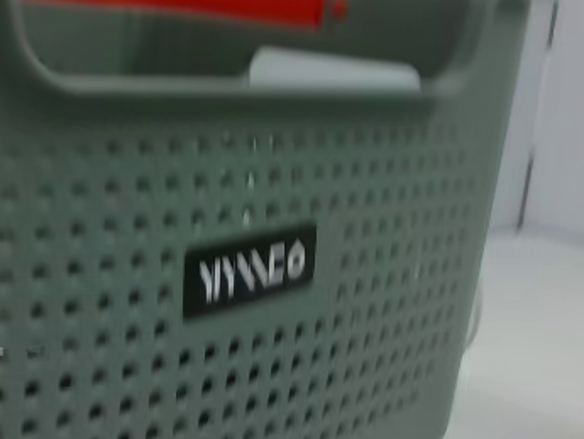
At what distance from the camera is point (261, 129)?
300mm

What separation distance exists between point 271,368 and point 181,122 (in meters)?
0.098

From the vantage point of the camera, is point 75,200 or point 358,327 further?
point 358,327

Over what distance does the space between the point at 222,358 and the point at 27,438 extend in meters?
0.068

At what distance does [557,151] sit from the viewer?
0.953 metres

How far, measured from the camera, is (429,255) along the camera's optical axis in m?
0.393

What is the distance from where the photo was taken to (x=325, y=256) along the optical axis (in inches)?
13.33

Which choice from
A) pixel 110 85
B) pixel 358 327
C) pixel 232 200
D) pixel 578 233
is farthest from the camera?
pixel 578 233

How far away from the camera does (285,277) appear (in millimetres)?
324

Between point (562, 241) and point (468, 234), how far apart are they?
571 millimetres

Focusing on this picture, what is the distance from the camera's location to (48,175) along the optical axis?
249 millimetres

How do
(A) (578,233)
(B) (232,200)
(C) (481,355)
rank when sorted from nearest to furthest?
(B) (232,200) → (C) (481,355) → (A) (578,233)

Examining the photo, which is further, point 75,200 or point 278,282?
point 278,282

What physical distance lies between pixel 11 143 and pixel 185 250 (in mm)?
67

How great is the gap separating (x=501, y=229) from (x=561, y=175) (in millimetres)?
70

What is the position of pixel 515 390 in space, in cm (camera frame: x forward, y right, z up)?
(55.6, 11.6, -9.0)

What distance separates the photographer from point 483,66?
1.251ft

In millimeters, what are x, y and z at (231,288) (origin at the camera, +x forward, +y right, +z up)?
(306, -18, -21)

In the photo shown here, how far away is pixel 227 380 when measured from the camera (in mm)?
320

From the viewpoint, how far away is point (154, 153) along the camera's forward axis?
0.272 metres

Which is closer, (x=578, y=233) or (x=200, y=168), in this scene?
(x=200, y=168)

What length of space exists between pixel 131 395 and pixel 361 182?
109 mm

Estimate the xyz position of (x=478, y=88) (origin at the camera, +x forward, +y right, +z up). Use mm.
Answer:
(390, 69, 48)
